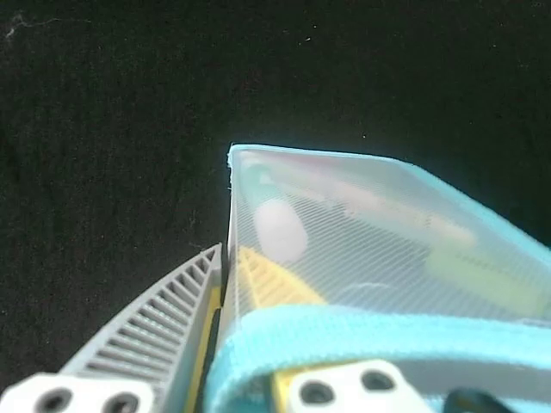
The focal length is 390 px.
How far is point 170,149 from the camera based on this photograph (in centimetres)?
33.7

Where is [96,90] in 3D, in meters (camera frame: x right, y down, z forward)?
(-0.147, -0.096, 0.342)

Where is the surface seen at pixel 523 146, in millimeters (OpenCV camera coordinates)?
(216, -46, 330)

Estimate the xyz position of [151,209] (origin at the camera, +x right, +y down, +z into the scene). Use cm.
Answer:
(-9.6, 0.7, 33.1)

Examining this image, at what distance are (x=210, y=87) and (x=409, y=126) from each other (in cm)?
17.3

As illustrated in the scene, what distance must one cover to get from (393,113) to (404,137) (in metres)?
0.022

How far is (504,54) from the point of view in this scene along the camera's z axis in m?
0.328

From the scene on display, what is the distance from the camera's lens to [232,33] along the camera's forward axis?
1.126ft

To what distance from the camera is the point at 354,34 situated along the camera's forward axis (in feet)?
1.106

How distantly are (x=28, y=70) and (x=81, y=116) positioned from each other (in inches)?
2.44

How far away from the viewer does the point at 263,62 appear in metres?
0.341

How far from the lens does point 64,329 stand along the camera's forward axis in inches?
12.42

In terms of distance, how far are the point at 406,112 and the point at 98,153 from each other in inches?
10.40

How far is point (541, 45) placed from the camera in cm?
31.1

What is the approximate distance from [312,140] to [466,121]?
12.9cm

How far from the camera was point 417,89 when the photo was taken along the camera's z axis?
0.332 meters

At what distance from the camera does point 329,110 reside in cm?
33.7

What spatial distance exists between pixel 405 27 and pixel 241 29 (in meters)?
0.140
